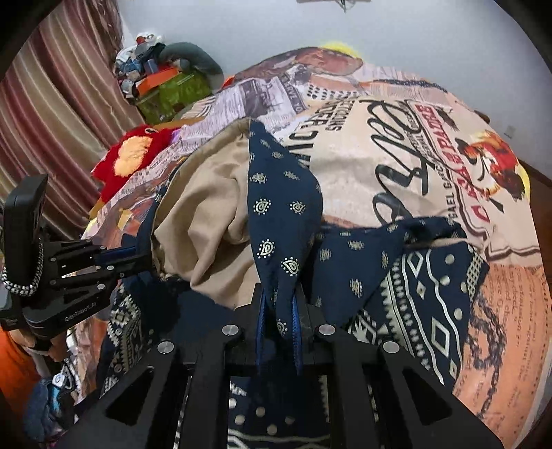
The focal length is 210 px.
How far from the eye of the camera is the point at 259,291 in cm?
10.6

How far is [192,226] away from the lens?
17.9 centimetres

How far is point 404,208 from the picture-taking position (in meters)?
0.20

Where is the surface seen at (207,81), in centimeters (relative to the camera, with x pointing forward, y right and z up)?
(132.6, -57.5, 122.6)

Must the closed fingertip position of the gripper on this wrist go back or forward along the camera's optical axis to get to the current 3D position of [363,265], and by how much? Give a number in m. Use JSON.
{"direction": "forward", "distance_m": 0.022}

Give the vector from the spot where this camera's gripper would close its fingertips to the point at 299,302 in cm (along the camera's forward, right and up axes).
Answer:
(-3.2, 0.9, 0.4)

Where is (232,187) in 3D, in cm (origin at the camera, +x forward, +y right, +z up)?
(17.9, -4.1, 3.9)

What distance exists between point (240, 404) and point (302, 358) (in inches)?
4.88

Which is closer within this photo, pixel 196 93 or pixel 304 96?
pixel 304 96

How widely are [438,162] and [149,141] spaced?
2.259 feet

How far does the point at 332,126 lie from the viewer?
10.31 inches

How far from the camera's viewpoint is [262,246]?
0.385 feet

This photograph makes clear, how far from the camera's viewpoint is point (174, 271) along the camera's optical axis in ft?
0.59

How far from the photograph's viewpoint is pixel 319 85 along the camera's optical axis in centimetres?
41.4

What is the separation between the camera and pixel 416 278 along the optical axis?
13.4 cm

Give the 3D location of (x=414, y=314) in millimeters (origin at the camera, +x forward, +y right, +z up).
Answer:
(119, 96, -57)

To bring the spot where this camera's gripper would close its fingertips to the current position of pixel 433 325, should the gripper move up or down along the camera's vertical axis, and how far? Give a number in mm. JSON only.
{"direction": "down", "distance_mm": 26}

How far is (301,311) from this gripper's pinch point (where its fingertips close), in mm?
40

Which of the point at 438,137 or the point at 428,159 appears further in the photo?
the point at 438,137

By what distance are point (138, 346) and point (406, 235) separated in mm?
328

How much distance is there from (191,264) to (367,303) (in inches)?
5.96

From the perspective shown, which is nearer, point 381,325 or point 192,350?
point 192,350

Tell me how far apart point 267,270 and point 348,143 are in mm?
202

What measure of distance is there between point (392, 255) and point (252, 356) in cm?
13.7

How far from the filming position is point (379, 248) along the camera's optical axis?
6.23 inches

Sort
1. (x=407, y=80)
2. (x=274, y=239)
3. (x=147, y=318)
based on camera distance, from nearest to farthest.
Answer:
(x=274, y=239)
(x=147, y=318)
(x=407, y=80)

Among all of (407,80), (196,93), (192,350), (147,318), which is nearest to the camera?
(192,350)
